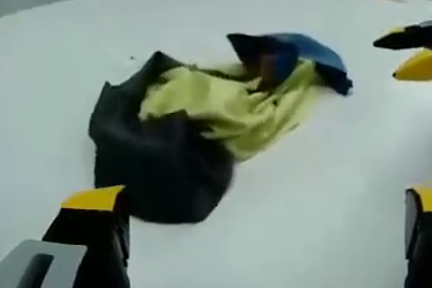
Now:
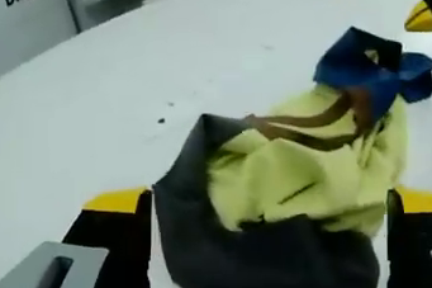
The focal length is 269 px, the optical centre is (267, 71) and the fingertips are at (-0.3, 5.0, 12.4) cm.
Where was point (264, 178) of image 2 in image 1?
[176, 92]
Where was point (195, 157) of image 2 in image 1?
[142, 76]
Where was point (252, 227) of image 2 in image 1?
[154, 120]
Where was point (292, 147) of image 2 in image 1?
[200, 75]
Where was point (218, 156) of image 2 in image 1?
[158, 82]
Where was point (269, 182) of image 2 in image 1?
[177, 94]
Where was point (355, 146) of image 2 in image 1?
[255, 95]
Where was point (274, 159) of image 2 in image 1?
[187, 81]
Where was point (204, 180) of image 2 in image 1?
[141, 93]
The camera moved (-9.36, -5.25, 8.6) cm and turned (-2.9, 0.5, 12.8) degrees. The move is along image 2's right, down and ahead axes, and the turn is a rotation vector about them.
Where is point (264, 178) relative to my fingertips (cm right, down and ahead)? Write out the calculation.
In image 1: (176, 92)
Lens distortion: small
Corrected for the turn = (176, 92) rotated by (2.9, -0.5, -12.8) degrees = (179, 98)
Disparity in x = 179 − 264 = -85 px
Pixels from centre = 179 − 267 = -88 px
Depth = (focal length × move right − pixels from centre × move ahead) / disparity = (269 × (-9.36) − (-88) × 8.6) / (-85) = (-2517.84 − (-756.8)) / (-85) = -1761.04 / (-85) = 20.7 cm
Right of the camera ≈ -0.3 cm
Down from the camera ≈ 8.7 cm
Offset = (right, down, depth) − fingertips = (-0.3, 8.7, 20.7) − (-0.3, 5.0, 12.4) = (0.0, 3.7, 8.3) cm
Between the fingers? no
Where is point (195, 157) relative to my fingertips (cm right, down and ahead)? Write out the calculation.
In image 1: (142, 76)
Lens distortion: noticeable, but triangulation still works here
Corrected for the turn = (142, 76) rotated by (2.9, -0.5, -12.8) degrees = (142, 90)
Disparity in y = 90 − 157 = -67 px
Pixels from centre = 90 − 71 = 19 px
Depth = (focal length × move down − pixels from centre × move ahead) / disparity = (269 × (-5.25) − 19 × 8.6) / (-67) = (-1412.25 − 163.4) / (-67) = -1575.65 / (-67) = 23.5 cm
Right of the camera ≈ -6.6 cm
Down from the camera ≈ 8.0 cm
Offset = (right, down, depth) − fingertips = (-6.6, 8.0, 23.5) − (-0.3, 5.0, 12.4) = (-6.3, 3.0, 11.1) cm
Between the fingers? no
